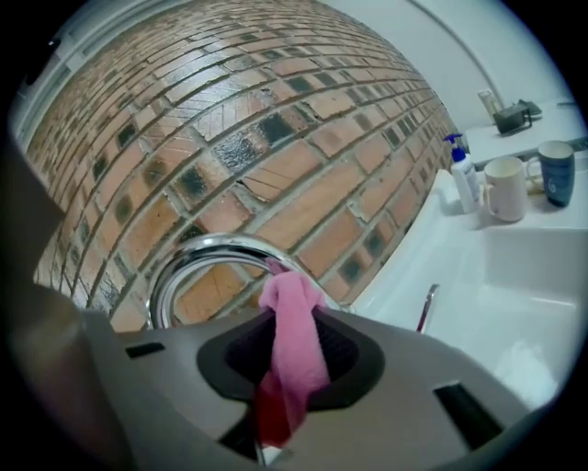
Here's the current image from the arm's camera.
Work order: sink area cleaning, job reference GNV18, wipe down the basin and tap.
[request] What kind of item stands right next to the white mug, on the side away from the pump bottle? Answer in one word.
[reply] Mug
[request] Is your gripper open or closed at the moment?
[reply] Closed on something
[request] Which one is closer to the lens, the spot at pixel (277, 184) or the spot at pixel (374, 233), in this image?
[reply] the spot at pixel (277, 184)
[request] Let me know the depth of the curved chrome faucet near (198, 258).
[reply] 8.2 cm
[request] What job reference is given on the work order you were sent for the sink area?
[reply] The job reference is GNV18.
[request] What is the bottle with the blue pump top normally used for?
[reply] It is normally used for dispensing liquid such as soap.
